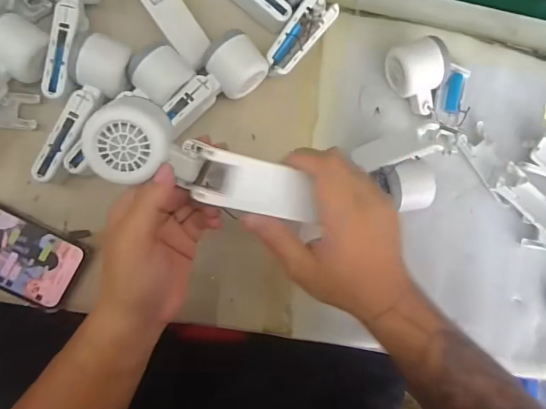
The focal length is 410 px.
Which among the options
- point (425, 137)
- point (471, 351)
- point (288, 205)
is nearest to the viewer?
point (288, 205)

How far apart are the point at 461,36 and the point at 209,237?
39.7 cm

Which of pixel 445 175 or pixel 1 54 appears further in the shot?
pixel 445 175

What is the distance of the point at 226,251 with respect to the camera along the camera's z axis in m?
0.476

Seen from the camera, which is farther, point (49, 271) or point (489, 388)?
point (49, 271)

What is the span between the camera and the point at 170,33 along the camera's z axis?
457 mm

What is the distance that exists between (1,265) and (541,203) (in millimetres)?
620

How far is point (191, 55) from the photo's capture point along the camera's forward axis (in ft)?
1.508

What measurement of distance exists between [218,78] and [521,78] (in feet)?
1.258

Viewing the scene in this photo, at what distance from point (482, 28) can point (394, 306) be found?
0.419m

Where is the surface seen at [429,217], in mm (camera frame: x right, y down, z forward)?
(192, 15, 503)

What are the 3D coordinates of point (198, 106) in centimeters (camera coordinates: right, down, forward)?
(-8.0, -10.6, 44.0)

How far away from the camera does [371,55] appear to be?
50.3 centimetres

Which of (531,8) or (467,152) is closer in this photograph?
(467,152)

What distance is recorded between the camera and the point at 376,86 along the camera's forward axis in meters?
0.503

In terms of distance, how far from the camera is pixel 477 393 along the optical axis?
0.320 metres

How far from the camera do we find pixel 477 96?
522 mm

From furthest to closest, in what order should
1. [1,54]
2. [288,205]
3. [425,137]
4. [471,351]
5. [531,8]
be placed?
[531,8], [425,137], [1,54], [471,351], [288,205]

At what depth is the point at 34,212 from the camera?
17.60 inches

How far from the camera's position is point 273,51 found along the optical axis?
454 millimetres

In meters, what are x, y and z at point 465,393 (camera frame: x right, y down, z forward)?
(0.149, 0.147, 0.318)

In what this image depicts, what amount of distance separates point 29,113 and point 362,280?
401 millimetres

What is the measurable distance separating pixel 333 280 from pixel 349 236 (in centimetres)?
3.9
